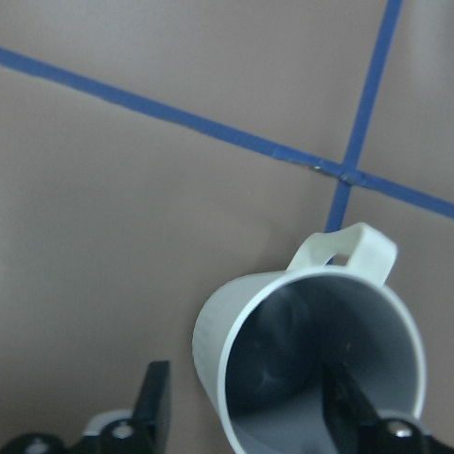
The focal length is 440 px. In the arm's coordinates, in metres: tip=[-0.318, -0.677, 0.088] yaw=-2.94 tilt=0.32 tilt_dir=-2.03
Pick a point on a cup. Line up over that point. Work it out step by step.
Cup: pixel (269, 328)
Going straight down, the gripper lands at: (209, 357)
Error right in the image ≈ 0.037 m
Error up in the image ≈ 0.013 m
Image right, in the arm's axes = (cos(yaw), sin(yaw)) = (cos(-2.94), sin(-2.94)) = (-0.980, -0.200)
Image up, in the arm's axes = (-sin(yaw), cos(yaw)) = (0.200, -0.980)
Move = error right * image right + error up * image up = 0.037 * (-0.980, -0.200) + 0.013 * (0.200, -0.980) = (-0.034, -0.020) m
Goal = tip + move = (-0.318, -0.677) + (-0.034, -0.020) = (-0.352, -0.697) m
Length of the move = sqrt((-0.034)^2 + (-0.020)^2) = 0.039 m
Lined up to begin with (within 0.02 m)? 0.039 >= 0.02, so no
